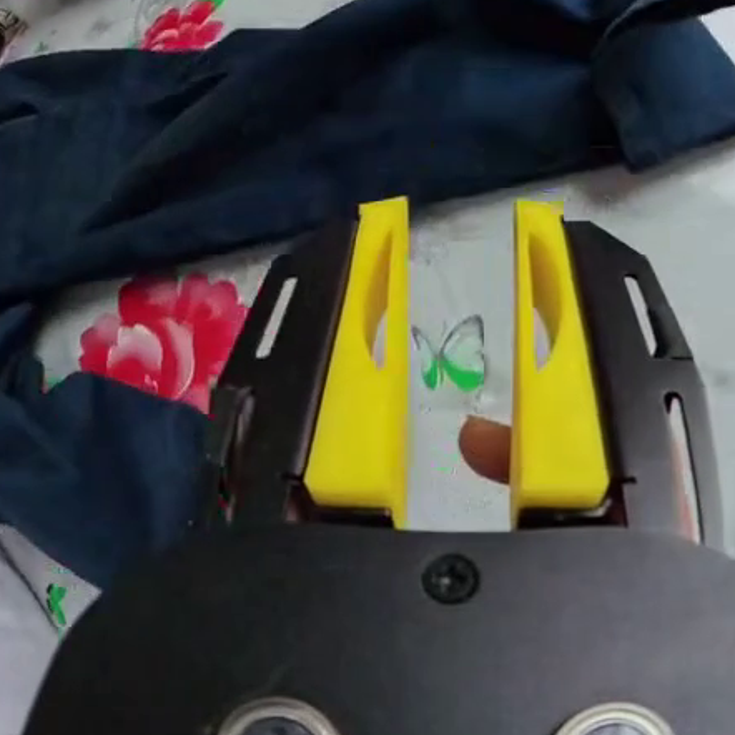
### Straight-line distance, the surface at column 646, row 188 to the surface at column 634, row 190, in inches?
0.3 in

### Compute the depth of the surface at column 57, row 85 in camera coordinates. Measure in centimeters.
43.0 cm

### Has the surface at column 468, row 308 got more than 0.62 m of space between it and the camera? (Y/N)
N

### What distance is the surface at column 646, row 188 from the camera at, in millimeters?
250 mm

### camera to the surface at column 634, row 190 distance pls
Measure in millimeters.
252 mm

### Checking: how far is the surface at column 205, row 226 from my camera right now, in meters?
0.323 m

